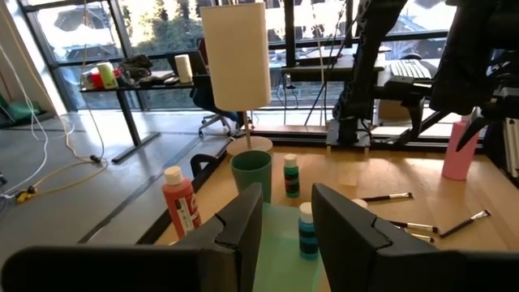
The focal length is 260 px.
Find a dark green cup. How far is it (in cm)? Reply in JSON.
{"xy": [251, 163], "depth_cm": 56.6}
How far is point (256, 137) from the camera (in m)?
0.840
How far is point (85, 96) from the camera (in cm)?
425.4
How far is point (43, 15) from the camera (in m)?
3.872
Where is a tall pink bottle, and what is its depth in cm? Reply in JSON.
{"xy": [456, 162], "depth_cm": 58.8}
